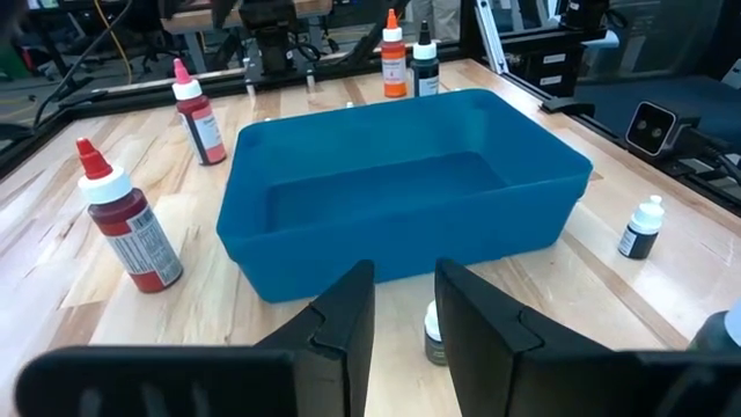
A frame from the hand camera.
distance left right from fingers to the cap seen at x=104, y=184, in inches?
left: 7.2 in

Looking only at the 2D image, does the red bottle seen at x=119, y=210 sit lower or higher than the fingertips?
higher

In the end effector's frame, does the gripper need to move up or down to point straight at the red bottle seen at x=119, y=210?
down

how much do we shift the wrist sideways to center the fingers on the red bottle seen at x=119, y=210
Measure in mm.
left: 180 mm

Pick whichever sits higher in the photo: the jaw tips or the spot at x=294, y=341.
the jaw tips

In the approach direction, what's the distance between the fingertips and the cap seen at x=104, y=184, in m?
0.133 m

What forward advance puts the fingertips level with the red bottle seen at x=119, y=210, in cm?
13.7 cm

